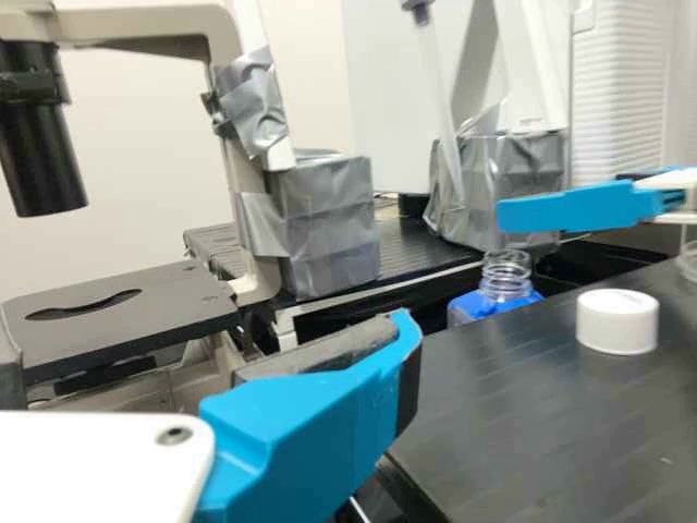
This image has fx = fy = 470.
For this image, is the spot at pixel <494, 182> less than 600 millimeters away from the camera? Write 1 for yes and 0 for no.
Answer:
1
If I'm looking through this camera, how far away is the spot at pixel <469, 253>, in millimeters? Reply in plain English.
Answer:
The distance from the camera to the spot at pixel <469, 253> is 478 millimeters.
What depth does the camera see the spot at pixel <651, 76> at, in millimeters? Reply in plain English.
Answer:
The camera is separated from the spot at pixel <651, 76> by 481 millimeters.
